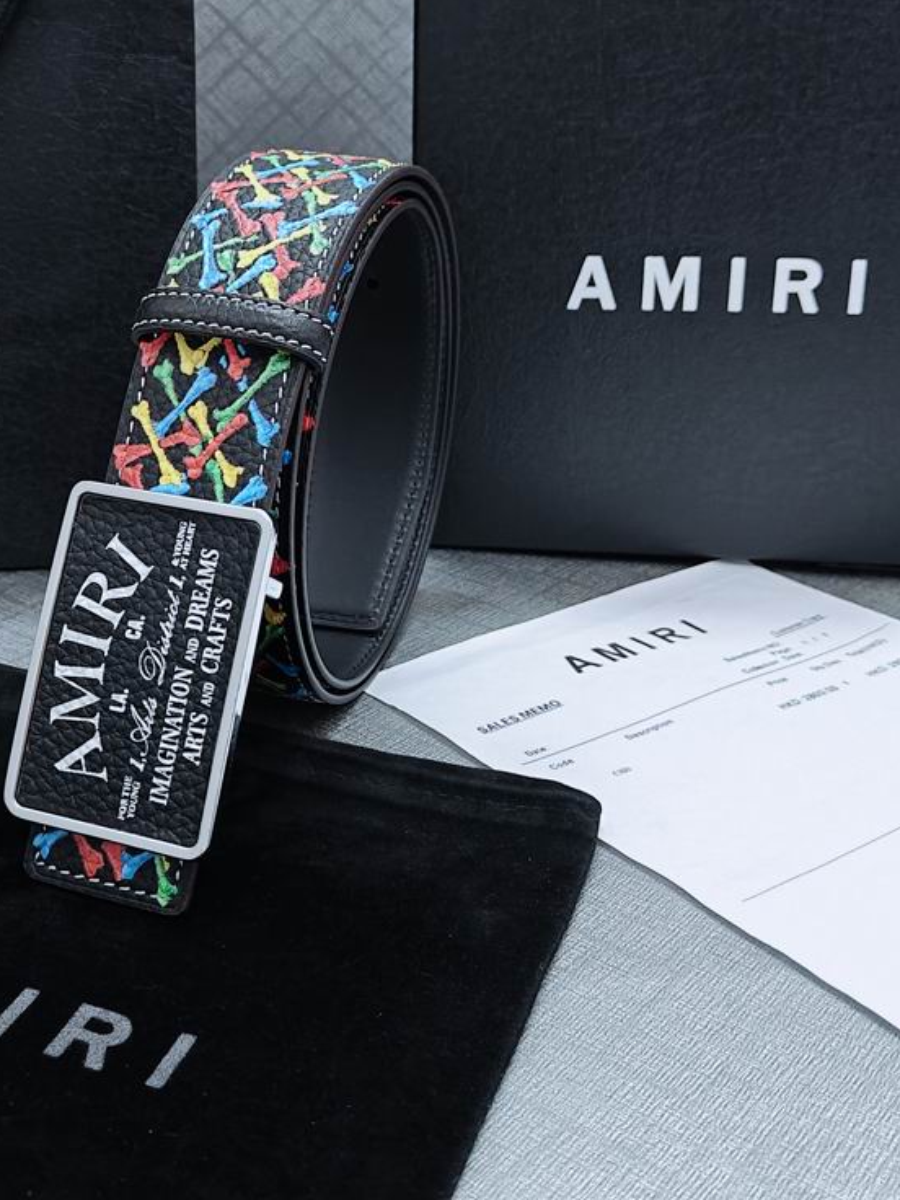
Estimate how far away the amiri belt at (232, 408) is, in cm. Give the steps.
Edge pixels: (334, 155), (179, 912)
Actual size ≈ 18.8 cm
Size in pixels = sqrt((334 - 179)^2 + (912 - 155)^2) = 773 px
Focal length ≈ 1650 px
Distance from the camera = focal length * actual size / size in pixels = 1650 * 18.8 / 773 = 40.1 cm
